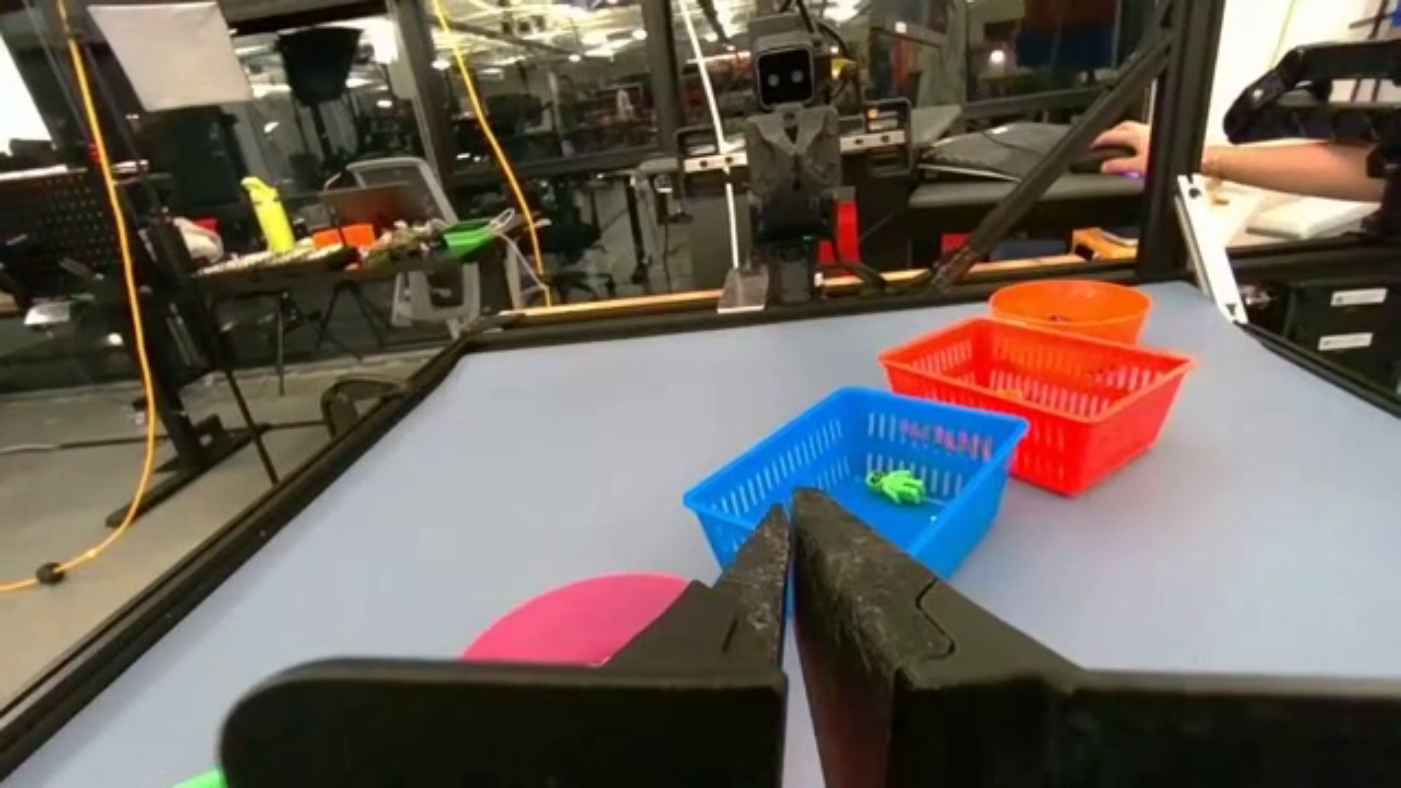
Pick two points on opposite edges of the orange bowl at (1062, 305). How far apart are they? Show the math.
True size ≈ 11.8 cm
Edges: (998, 291), (1144, 318)
Apparent size = √((1144 − 998)² + (318 − 291)²) = 148 px
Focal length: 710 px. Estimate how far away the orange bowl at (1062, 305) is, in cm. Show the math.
Distance from the camera = focal length × true size ÷ apparent size = 710 × 11.8 ÷ 148 = 56.6 cm
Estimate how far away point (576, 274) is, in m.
3.719
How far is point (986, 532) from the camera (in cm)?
37.4
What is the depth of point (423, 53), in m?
3.126
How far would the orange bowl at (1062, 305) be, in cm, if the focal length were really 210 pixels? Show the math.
Distance from the camera = focal length × true size ÷ apparent size = 210 × 11.8 ÷ 148 = 16.7 cm
